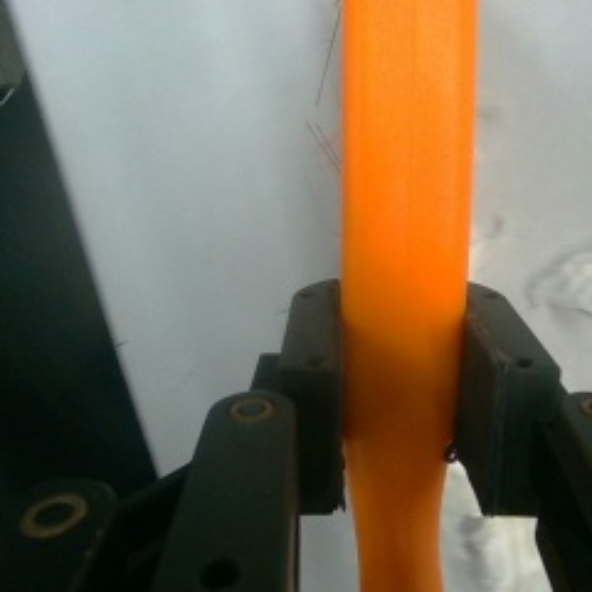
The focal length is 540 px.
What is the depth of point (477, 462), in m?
0.083
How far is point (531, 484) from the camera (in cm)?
7.8
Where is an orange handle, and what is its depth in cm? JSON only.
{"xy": [408, 35], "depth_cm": 8.2}
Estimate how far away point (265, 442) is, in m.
0.065
